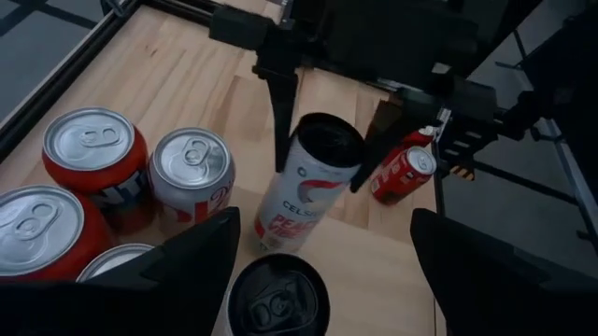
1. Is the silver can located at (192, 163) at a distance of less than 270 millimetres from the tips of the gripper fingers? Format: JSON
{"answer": true}
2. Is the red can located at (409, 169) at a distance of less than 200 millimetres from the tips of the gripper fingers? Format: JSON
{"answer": false}
